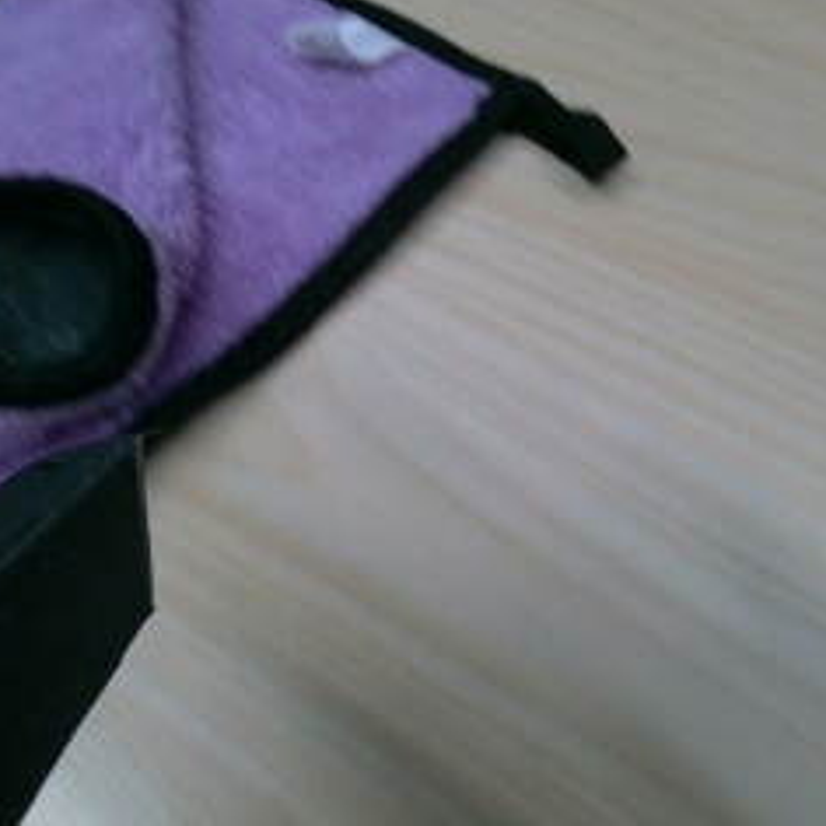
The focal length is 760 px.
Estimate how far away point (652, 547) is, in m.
0.143
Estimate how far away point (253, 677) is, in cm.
13.1
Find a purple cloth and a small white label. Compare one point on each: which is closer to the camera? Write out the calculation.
Purple cloth: at (131, 89), depth: about 18.6 cm
Small white label: at (341, 40), depth: about 20.6 cm
Comparison: 18.6 < 20.6
Answer: purple cloth
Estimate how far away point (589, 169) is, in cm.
18.6
